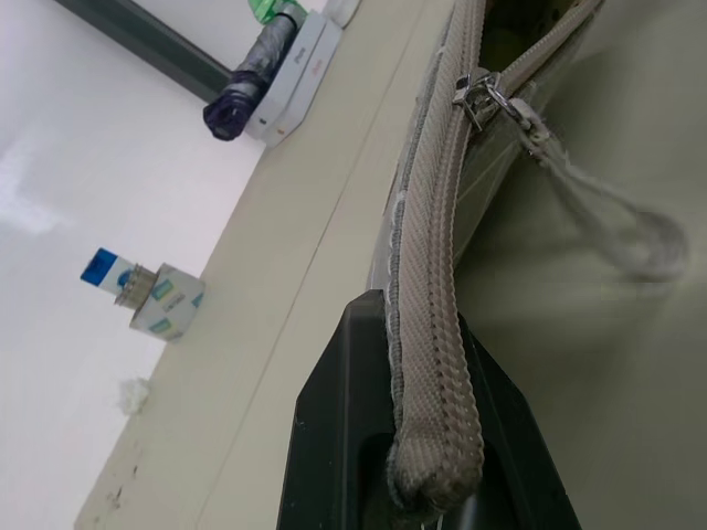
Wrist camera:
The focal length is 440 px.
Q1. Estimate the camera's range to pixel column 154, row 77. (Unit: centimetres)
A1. 80.9 cm

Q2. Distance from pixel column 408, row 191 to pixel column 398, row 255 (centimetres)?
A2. 1.2 cm

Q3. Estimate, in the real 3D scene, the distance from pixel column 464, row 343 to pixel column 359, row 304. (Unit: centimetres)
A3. 2.0 cm

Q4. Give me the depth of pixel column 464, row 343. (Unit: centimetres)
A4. 6.7 cm

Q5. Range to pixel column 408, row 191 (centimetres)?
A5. 7.2 cm

